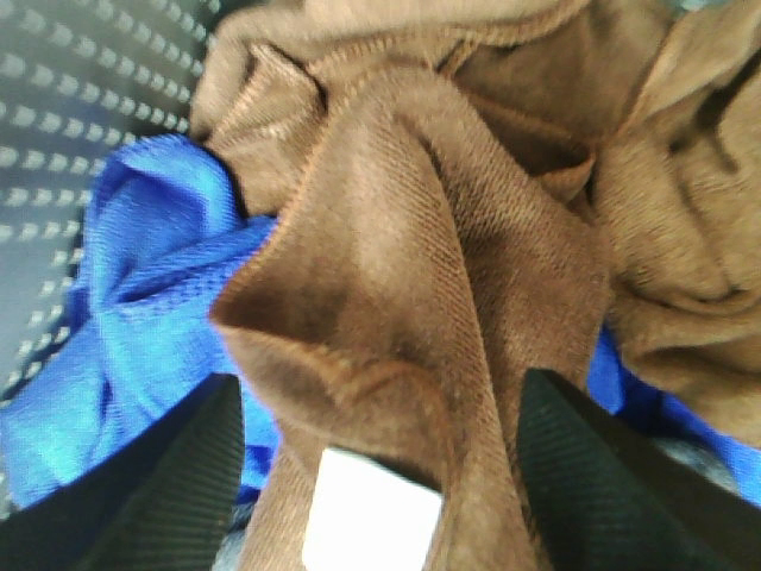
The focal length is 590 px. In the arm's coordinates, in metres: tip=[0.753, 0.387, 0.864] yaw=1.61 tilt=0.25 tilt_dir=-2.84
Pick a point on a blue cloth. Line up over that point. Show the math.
Blue cloth: at (144, 322)
Spot straight below the gripper: (378, 411)
Offset right in the picture ≈ -0.066 m
Offset up in the picture ≈ 0.008 m
Picture right, in the arm's axes = (cos(yaw), sin(yaw)) = (cos(1.61), sin(1.61)) = (-0.039, 0.999)
Picture up, in the arm's axes = (-sin(yaw), cos(yaw)) = (-0.999, -0.039)
Move = offset right · picture right + offset up · picture up = -0.066 · (-0.039, 0.999) + 0.008 · (-0.999, -0.039) = (-0.005, -0.066) m
Target = tip + move = (0.753, 0.387) + (-0.005, -0.066) = (0.748, 0.321) m
Length of the move = √((-0.005)² + (-0.066)²) = 0.066 m
Already lined up (within 0.02 m)? 0.066 ≥ 0.02, so no
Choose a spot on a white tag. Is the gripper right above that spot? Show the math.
White tag: at (370, 518)
Spot straight below the gripper: (378, 411)
Offset right in the picture ≈ -0.001 m
Offset up in the picture ≈ -0.028 m
Picture right, in the arm's axes = (cos(yaw), sin(yaw)) = (cos(1.61), sin(1.61)) = (-0.039, 0.999)
Picture up, in the arm's axes = (-sin(yaw), cos(yaw)) = (-0.999, -0.039)
Move = offset right · picture right + offset up · picture up = -0.001 · (-0.039, 0.999) + (-0.028) · (-0.999, -0.039) = (0.028, 0.000) m
Target = tip + move = (0.753, 0.387) + (0.028, 0.000) = (0.781, 0.387) m
Length of the move = √(0.028² + 0.000²) = 0.028 m
Lined up (within 0.02 m)? 0.028 ≥ 0.02, so no
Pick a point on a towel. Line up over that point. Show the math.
Towel: at (452, 238)
Spot straight below the gripper: (378, 411)
Offset right in the picture ≈ 0.017 m
Offset up in the picture ≈ 0.033 m
Picture right, in the arm's axes = (cos(yaw), sin(yaw)) = (cos(1.61), sin(1.61)) = (-0.039, 0.999)
Picture up, in the arm's axes = (-sin(yaw), cos(yaw)) = (-0.999, -0.039)
Move = offset right · picture right + offset up · picture up = 0.017 · (-0.039, 0.999) + 0.033 · (-0.999, -0.039) = (-0.034, 0.016) m
Target = tip + move = (0.753, 0.387) + (-0.034, 0.016) = (0.719, 0.403) m
Length of the move = √((-0.034)² + 0.016²) = 0.038 m
Already lined up (within 0.02 m)? 0.038 ≥ 0.02, so no
